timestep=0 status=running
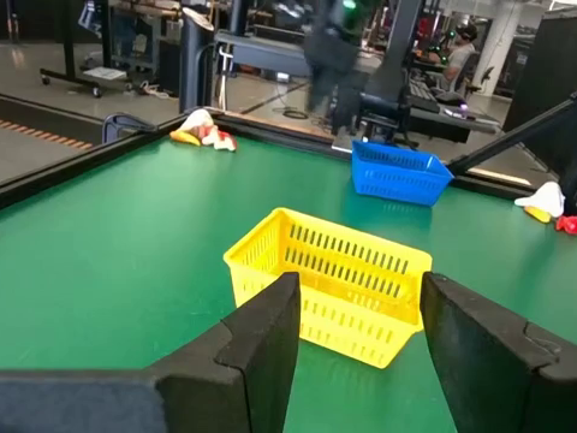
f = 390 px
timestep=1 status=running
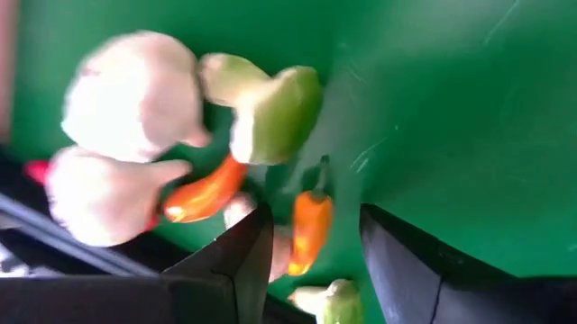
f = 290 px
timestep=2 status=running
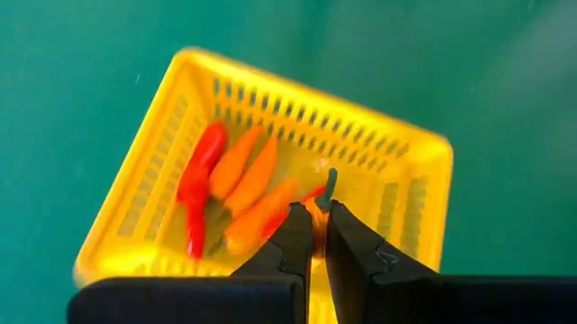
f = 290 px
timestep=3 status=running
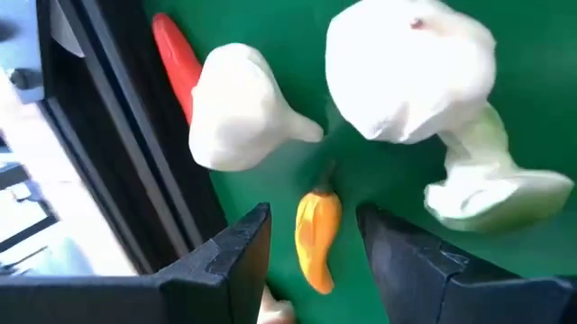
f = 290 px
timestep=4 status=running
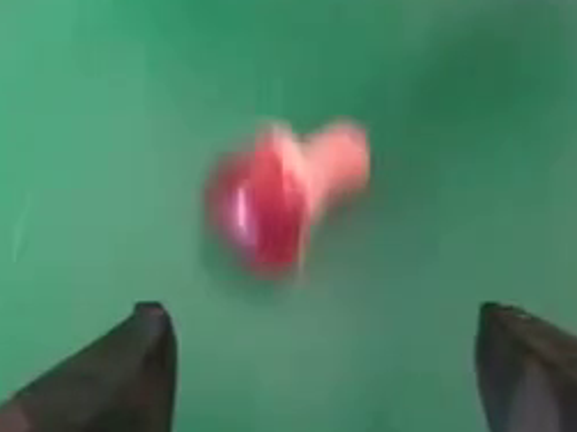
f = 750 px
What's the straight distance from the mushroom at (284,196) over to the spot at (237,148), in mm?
23 mm.
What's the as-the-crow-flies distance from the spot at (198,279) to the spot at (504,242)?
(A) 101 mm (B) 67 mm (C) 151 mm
(B) 67 mm
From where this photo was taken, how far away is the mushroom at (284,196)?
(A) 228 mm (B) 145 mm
(B) 145 mm
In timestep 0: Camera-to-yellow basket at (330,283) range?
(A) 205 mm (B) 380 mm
(B) 380 mm
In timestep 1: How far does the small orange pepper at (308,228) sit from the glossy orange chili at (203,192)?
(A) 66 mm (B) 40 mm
(B) 40 mm
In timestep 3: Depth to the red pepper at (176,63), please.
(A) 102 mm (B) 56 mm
(A) 102 mm
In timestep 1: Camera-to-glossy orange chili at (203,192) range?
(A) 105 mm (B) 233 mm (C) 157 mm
(A) 105 mm
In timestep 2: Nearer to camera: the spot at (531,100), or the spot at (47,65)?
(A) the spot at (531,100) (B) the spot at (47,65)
(B) the spot at (47,65)
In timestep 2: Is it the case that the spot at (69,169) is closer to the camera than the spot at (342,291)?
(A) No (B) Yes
(A) No
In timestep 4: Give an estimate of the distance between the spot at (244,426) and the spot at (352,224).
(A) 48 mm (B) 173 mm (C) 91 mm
(A) 48 mm
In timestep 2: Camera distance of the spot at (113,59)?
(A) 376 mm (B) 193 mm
(B) 193 mm
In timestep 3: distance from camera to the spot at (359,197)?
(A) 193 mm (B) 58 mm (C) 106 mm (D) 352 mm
(C) 106 mm
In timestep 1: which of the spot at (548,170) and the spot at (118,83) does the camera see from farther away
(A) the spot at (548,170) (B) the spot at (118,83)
(A) the spot at (548,170)
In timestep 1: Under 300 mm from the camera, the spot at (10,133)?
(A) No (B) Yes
(B) Yes
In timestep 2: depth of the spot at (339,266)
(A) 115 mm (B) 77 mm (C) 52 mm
(B) 77 mm
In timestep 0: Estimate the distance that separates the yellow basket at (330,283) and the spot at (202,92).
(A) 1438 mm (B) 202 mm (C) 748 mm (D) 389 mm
(C) 748 mm
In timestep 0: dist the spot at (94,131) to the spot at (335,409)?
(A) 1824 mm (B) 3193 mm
(B) 3193 mm
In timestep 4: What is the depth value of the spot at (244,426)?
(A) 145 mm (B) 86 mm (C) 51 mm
(A) 145 mm
